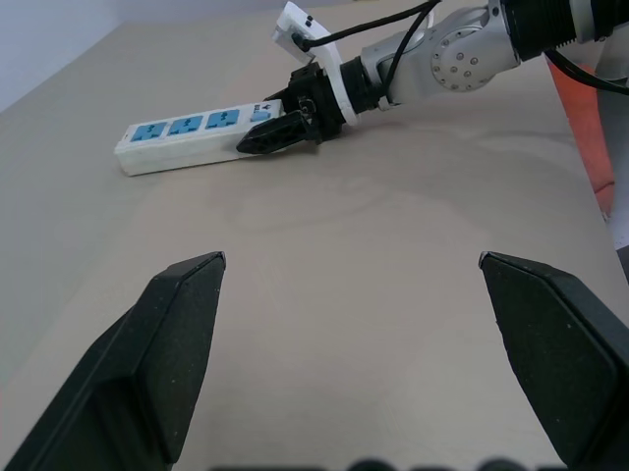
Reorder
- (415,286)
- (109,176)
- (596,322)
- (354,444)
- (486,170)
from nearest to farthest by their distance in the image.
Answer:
1. (596,322)
2. (354,444)
3. (415,286)
4. (486,170)
5. (109,176)

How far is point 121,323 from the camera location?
6.7 centimetres

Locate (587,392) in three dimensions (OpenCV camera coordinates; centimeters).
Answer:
(4.5, 2.6, 6.4)

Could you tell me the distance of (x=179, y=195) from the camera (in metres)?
0.39

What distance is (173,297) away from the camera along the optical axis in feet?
0.23

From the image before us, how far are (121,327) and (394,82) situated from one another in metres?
0.34

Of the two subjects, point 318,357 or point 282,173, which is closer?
point 318,357

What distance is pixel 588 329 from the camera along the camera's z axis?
0.210ft

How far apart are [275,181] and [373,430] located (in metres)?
0.25

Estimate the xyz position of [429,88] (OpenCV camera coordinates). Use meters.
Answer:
(0.101, -0.130, 0.336)

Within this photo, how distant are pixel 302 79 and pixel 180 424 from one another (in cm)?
34.3

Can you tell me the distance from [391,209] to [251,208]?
128mm

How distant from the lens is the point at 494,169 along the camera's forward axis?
0.34 metres

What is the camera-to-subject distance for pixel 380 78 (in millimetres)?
346

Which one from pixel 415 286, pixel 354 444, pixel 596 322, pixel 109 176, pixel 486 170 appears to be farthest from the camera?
pixel 109 176

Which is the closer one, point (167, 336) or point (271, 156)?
point (167, 336)

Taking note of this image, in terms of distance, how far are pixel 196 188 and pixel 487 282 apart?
0.34m

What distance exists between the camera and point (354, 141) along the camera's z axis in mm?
401

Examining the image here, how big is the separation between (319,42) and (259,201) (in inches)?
5.95

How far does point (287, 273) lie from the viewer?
0.30 meters

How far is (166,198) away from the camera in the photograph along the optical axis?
0.39 metres

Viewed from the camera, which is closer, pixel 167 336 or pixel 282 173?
pixel 167 336

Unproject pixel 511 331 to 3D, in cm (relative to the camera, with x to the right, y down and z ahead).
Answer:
(4.5, 2.2, 8.9)
